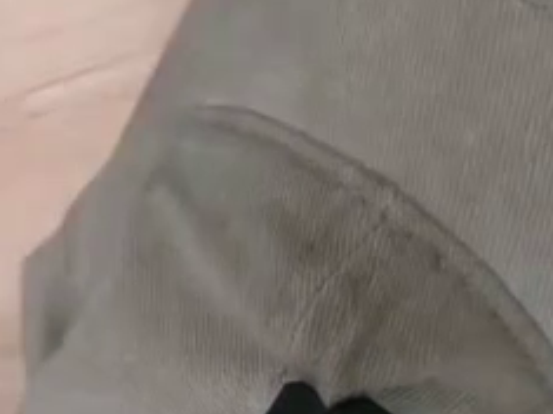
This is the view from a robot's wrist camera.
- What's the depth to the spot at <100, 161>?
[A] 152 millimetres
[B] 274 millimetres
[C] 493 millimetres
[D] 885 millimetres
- B
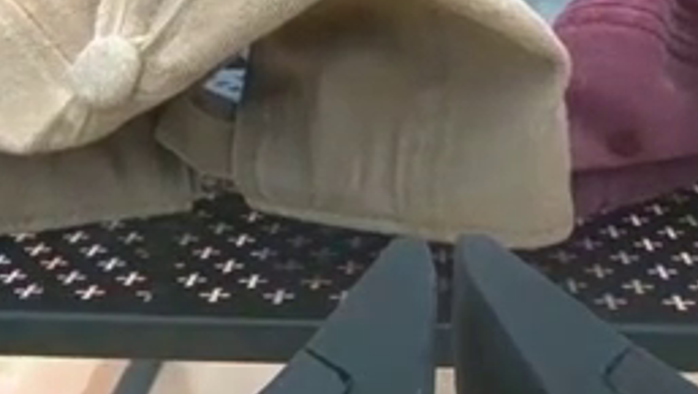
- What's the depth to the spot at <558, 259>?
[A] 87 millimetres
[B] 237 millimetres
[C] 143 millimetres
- B
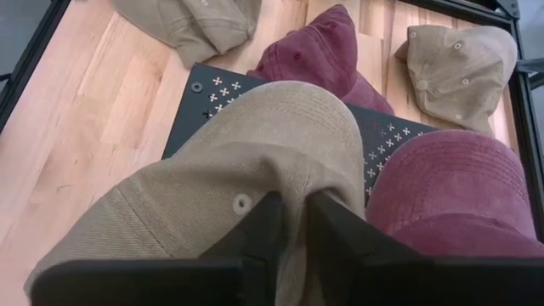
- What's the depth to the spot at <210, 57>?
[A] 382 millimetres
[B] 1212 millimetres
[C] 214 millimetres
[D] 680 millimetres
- A
